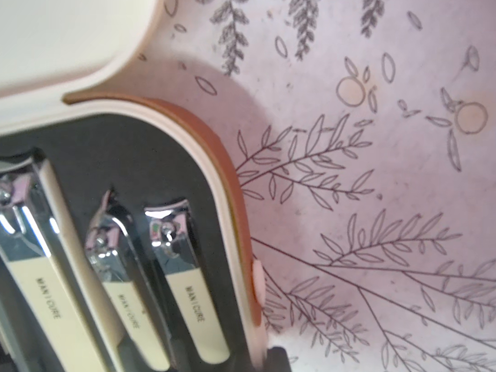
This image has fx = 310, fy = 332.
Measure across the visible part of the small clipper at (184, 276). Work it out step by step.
Actual size: about 4.8 cm
Edge pixels: (165, 206), (208, 363)
Size in the image = sqrt((208 - 165)^2 + (363 - 206)^2) = 163 px
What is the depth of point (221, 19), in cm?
8.2
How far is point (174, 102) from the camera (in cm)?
8.8
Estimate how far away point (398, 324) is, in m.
0.104
